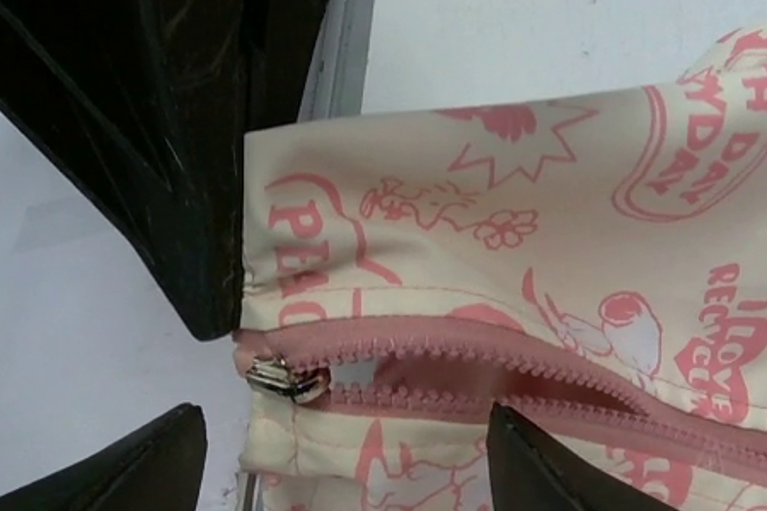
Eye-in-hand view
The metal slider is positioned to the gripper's left.
